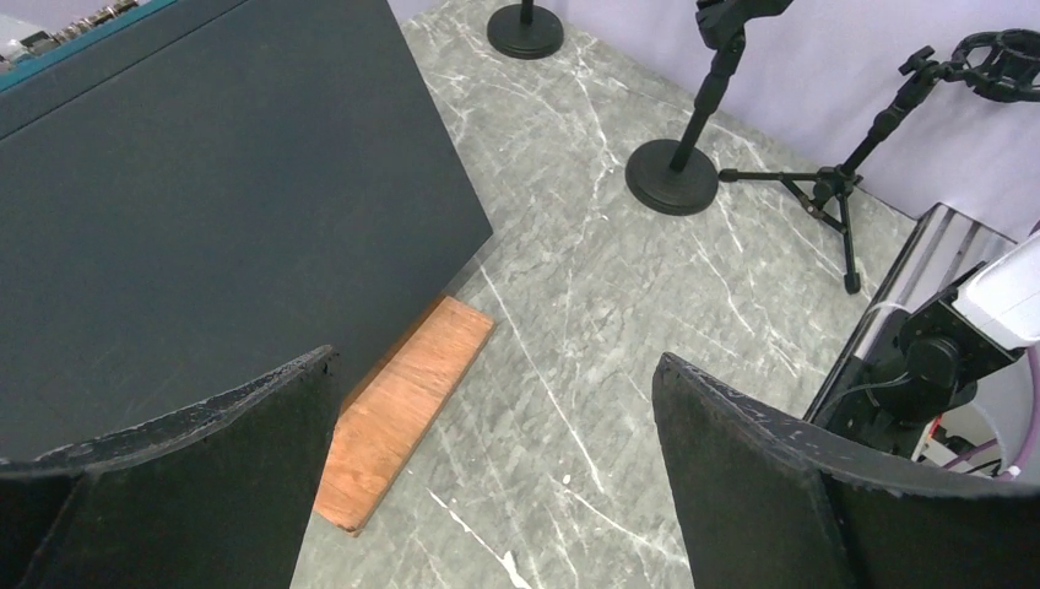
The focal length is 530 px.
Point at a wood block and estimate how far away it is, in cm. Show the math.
Location: (391, 408)
Edge pixels: (321, 514), (460, 303)
Span in pixels = sqrt((460 - 321)^2 + (514 - 303)^2) = 253 px
Physical span ≈ 21.5 cm
Distance = focal length * physical span / span in pixels = 530 * 21.5 / 253 = 45.0 cm
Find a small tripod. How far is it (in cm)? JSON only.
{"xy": [835, 180], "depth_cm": 57.1}
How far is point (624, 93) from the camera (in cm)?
70.7
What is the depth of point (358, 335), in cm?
44.1
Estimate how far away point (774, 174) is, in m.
0.623
